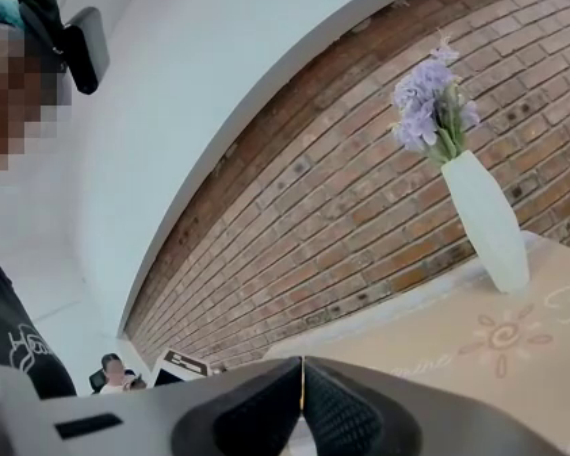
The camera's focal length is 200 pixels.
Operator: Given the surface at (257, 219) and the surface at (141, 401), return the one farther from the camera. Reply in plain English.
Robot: Of the surface at (257, 219) and the surface at (141, 401), the more distant from the viewpoint is the surface at (257, 219).
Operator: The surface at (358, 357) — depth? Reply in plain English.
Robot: The estimated depth of the surface at (358, 357) from the camera is 316 mm.
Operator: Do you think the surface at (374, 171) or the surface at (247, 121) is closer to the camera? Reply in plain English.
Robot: Between the surface at (374, 171) and the surface at (247, 121), the lens is nearest to the surface at (374, 171).
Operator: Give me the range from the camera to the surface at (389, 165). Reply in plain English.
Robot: In this image, the depth of the surface at (389, 165) is roughly 532 mm.
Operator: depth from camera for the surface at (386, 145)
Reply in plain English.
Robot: Looking through the camera, the surface at (386, 145) is about 527 mm away.
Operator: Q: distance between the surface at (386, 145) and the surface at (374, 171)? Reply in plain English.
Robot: The direct distance between the surface at (386, 145) and the surface at (374, 171) works out to 81 mm.
